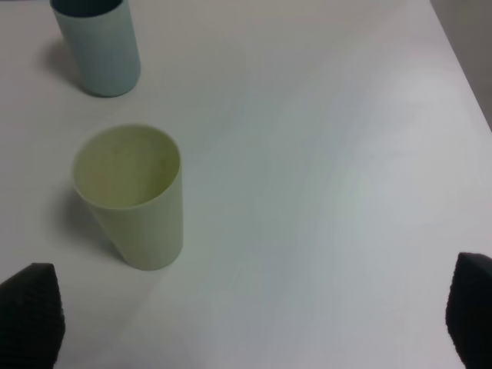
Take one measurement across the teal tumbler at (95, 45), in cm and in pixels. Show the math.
True size ≈ 6.3 cm
Opposite edges: (70, 51), (134, 37)
Apparent size = √((134 − 70)² + (51 − 37)²) = 66 px
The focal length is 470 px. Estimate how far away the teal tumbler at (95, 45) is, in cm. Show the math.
Distance = focal length × true size / apparent size = 470 × 6.3 / 66 = 44.9 cm
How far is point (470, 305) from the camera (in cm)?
11.3
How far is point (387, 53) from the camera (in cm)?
58.6
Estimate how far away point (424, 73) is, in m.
0.57
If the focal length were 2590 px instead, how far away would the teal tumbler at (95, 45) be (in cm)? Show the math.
Distance = focal length × true size / apparent size = 2590 × 6.3 / 66 = 247.2 cm
